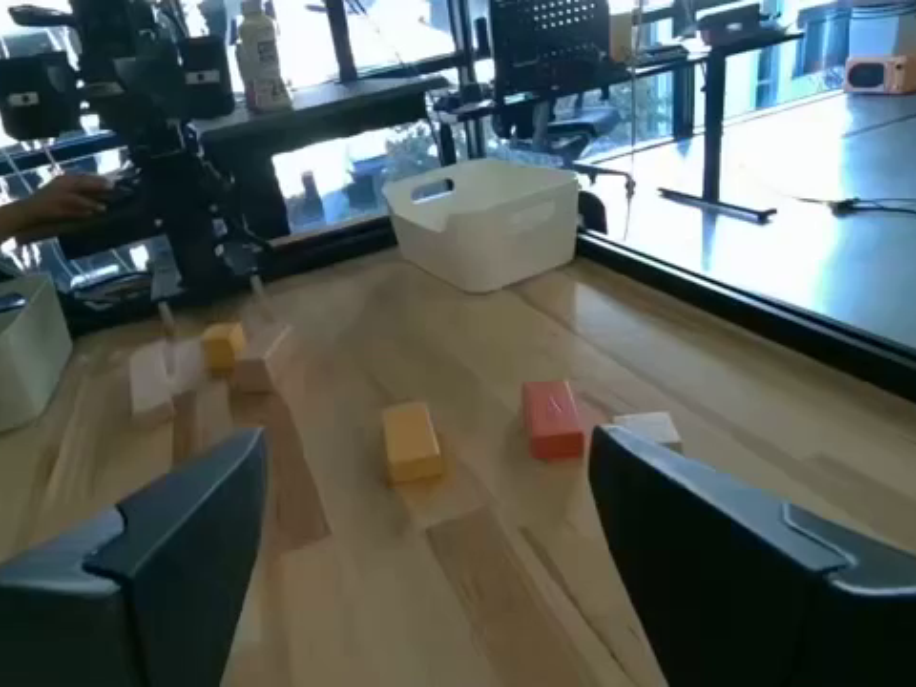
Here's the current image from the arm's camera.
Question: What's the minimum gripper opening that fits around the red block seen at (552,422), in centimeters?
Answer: It measures about 2.9 cm.

